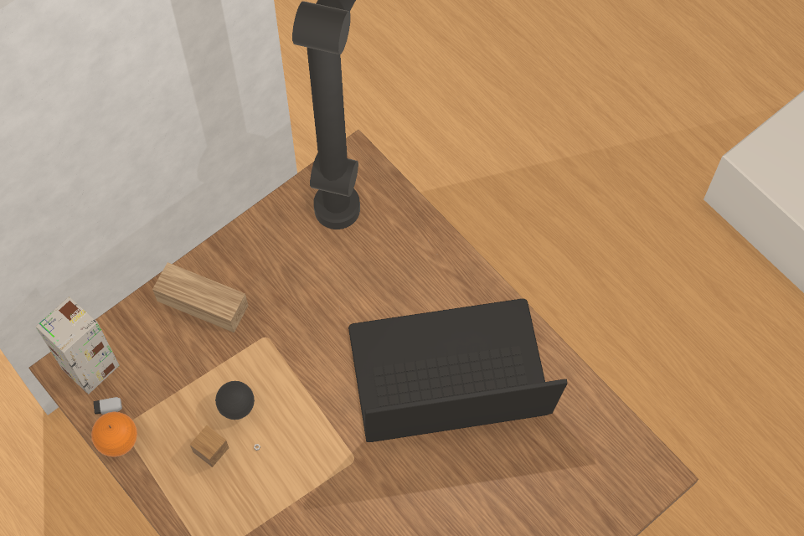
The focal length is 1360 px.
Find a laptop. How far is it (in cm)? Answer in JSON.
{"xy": [450, 368], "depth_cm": 238.3}
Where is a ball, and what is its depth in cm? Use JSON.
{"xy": [234, 399], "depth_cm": 230.2}
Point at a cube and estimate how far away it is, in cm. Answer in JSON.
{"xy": [209, 445], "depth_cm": 228.9}
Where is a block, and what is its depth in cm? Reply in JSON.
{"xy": [200, 297], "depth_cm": 239.7}
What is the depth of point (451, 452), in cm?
233.1
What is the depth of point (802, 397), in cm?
323.4
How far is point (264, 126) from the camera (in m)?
2.91
